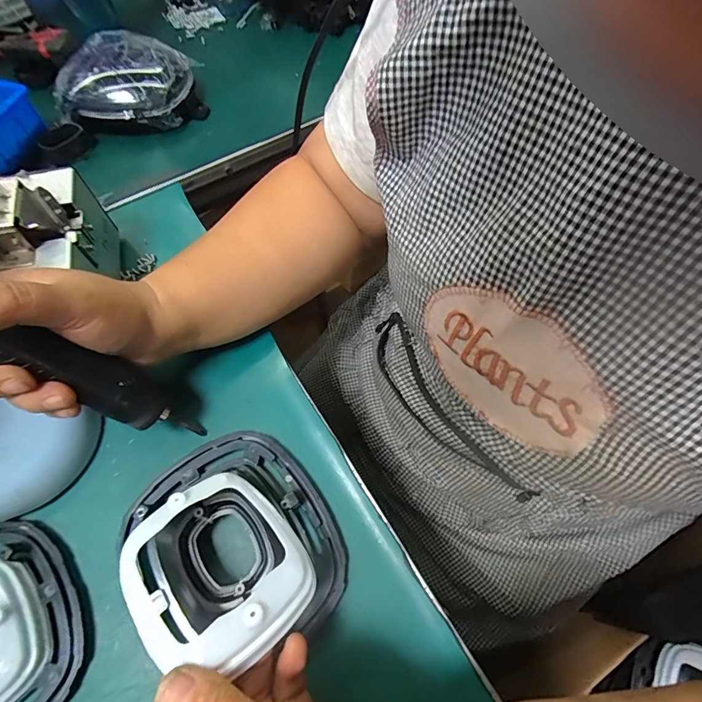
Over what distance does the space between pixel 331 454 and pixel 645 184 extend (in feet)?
0.801

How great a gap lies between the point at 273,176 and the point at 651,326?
30.3 cm

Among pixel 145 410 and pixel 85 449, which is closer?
pixel 145 410

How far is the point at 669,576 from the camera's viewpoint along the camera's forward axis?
41.5 cm

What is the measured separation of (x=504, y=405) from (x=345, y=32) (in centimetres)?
56.2

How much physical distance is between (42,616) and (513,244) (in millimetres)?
361

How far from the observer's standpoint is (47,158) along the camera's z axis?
0.423 metres

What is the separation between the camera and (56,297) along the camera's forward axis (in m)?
0.211

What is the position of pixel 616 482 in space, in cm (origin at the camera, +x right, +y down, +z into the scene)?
(15.1, 7.5, 22.8)

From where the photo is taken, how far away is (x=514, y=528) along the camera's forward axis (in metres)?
0.388

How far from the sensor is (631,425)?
0.653 ft

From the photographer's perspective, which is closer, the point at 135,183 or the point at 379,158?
the point at 379,158

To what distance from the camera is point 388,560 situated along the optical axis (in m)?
0.276

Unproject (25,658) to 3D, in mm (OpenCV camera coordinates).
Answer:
(-194, 183, 239)

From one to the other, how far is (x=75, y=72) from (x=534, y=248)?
51.5cm

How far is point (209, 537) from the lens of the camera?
0.282 meters

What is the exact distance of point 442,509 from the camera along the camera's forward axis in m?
0.450

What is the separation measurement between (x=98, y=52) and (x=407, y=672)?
2.130 feet

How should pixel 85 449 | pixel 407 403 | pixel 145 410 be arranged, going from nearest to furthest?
pixel 145 410 → pixel 85 449 → pixel 407 403

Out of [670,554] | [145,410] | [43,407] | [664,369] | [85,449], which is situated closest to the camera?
[664,369]

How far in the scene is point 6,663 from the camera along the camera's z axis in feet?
0.761

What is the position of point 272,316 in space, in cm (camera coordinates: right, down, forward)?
(-6.5, -2.8, 33.4)

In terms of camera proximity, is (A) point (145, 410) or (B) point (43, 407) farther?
(A) point (145, 410)
